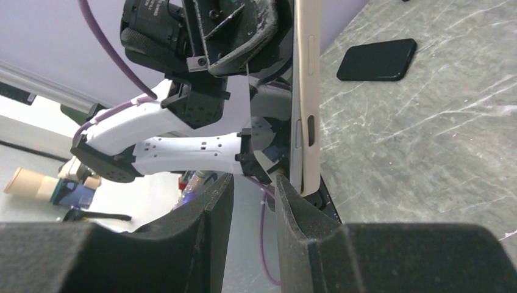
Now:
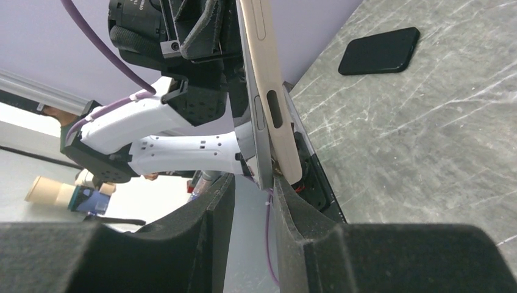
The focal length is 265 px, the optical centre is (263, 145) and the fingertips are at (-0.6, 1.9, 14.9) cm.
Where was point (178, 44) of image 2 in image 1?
[207, 61]
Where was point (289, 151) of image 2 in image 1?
[314, 165]
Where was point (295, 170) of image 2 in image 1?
[315, 180]
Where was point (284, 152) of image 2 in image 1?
[310, 166]
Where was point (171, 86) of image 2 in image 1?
[170, 90]
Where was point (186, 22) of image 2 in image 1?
[215, 41]
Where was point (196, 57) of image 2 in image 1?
[221, 73]
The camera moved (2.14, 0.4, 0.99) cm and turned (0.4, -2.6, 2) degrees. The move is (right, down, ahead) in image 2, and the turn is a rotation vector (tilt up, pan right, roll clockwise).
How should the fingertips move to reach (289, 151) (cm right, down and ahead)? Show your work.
Same point in image 1: (314, 165)
Lens distortion: small
Without the rotation = (314, 165) rotated by (-0.4, 2.6, -2) degrees = (327, 165)
Shift in x = 327 - 289 = 38 px
Pixels from centre = 327 - 263 = 64 px
Depth = (focal length * move right - pixels from centre * move ahead) / shift = (265 * 2.14 - 64 * 0.99) / 38 = (567.1 - 63.36) / 38 = 503.74 / 38 = 13.3 cm
Right of the camera = (x - centre x) * depth / focal length = (289 - 263) * 13.3 / 265 = 1.3 cm
Down from the camera = (y - centre y) * depth / focal length = (151 - 145) * 13.3 / 265 = 0.3 cm
From the fingertips = (right, down, depth) - fingertips = (1.3, 0.3, 13.3) - (-0.6, 1.9, 14.9) = (1.9, -1.6, -1.6) cm
Is that point where the fingertips would close? no
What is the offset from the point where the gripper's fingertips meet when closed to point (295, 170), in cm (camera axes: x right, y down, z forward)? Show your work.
Same point in image 1: (315, 180)
Lens distortion: small
Without the rotation = (315, 180) rotated by (-0.4, 2.6, -2) degrees = (329, 180)
Shift in x = 329 - 295 = 34 px
Pixels from centre = 329 - 263 = 66 px
Depth = (focal length * move right - pixels from centre * move ahead) / shift = (265 * 2.14 - 66 * 0.99) / 34 = (567.1 - 65.34) / 34 = 501.76 / 34 = 14.8 cm
Right of the camera = (x - centre x) * depth / focal length = (295 - 263) * 14.8 / 265 = 1.8 cm
Down from the camera = (y - centre y) * depth / focal length = (170 - 145) * 14.8 / 265 = 1.4 cm
From the fingertips = (right, down, depth) - fingertips = (1.8, 1.4, 14.8) - (-0.6, 1.9, 14.9) = (2.4, -0.5, -0.1) cm
Is that point where the fingertips would close? maybe
